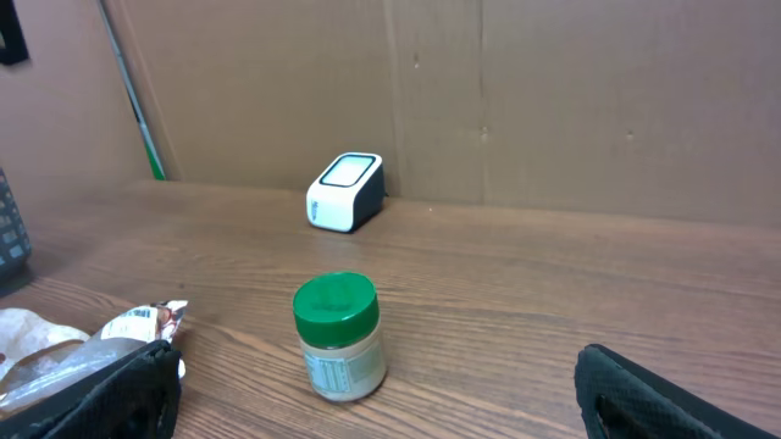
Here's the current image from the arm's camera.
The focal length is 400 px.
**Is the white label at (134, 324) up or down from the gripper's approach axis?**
Down.

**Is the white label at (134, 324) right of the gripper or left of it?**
Left.

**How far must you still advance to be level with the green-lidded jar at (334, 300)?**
About 178 mm.

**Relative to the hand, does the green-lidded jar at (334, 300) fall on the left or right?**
Left.

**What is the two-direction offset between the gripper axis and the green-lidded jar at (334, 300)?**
Left by 41 mm, down by 113 mm.

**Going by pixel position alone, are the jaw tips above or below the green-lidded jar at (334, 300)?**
Below.

